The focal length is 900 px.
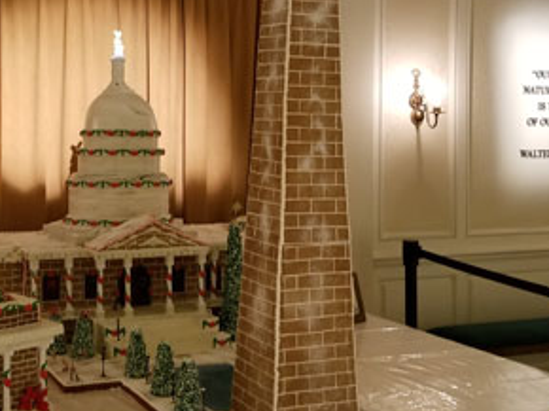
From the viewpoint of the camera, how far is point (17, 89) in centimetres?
471

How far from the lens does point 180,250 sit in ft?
13.7

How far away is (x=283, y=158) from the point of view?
9.59 ft

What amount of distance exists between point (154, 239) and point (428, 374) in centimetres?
132

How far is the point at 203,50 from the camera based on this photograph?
17.1ft

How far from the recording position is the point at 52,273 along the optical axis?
163 inches

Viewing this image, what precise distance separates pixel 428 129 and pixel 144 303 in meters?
2.62

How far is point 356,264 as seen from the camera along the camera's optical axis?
579cm

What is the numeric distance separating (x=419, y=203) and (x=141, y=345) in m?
2.94

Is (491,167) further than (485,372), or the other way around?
(491,167)

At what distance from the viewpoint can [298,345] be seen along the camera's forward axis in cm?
294

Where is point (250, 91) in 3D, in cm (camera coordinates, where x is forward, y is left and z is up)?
(537, 14, 68)

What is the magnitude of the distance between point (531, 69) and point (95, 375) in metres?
4.19

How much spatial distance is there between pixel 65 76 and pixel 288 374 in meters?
2.56

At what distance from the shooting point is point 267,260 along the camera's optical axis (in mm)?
2974

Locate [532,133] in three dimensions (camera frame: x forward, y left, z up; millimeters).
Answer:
(6570, -1789, 514)

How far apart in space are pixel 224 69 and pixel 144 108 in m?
1.00

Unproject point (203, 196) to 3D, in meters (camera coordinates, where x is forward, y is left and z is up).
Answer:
(5.27, 0.42, 0.06)

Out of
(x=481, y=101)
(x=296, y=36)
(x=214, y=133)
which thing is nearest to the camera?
(x=296, y=36)

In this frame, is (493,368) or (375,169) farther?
(375,169)

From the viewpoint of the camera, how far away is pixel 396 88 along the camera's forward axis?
596 centimetres

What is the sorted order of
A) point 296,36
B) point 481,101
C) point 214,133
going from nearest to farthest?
point 296,36, point 214,133, point 481,101
